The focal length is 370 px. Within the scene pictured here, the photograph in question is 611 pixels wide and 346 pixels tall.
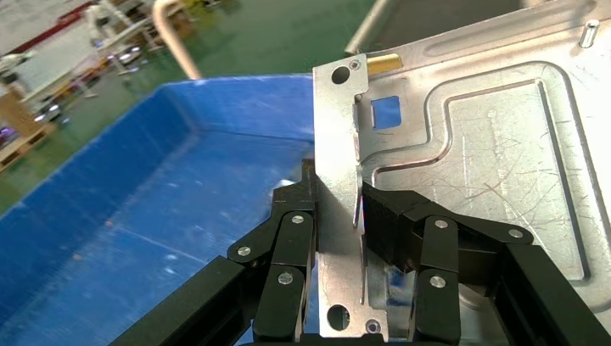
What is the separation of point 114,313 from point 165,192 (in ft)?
0.546

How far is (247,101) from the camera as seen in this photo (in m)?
0.495

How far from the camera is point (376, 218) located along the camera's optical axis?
0.141 m

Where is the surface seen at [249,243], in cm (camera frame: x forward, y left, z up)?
(11.2, 1.7, -2.2)

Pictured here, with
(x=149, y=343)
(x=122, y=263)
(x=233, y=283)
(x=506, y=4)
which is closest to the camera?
(x=149, y=343)

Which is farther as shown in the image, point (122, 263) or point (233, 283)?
point (122, 263)

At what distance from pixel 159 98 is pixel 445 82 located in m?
0.449

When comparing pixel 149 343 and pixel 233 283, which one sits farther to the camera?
pixel 233 283

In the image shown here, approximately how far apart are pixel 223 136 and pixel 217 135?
0.036ft

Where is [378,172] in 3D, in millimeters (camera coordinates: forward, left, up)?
(184, -36, 0)

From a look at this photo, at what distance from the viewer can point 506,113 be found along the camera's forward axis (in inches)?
6.78

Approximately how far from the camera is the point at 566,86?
16.4cm

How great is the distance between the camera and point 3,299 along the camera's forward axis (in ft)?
1.335

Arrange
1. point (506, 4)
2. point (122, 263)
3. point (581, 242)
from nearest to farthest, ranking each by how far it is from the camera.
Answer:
point (581, 242)
point (122, 263)
point (506, 4)

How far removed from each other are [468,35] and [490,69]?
0.78 inches

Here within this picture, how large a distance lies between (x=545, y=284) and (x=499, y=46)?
0.132 meters

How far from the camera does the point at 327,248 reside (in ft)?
0.470

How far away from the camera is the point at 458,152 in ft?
0.570

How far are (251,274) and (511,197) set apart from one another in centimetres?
11.6

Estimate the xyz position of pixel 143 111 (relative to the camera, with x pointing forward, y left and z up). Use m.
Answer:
(0.514, 0.228, 0.087)

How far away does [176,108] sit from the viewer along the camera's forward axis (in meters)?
0.555

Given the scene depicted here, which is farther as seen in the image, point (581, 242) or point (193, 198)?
point (193, 198)

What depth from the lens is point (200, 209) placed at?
1.468 feet
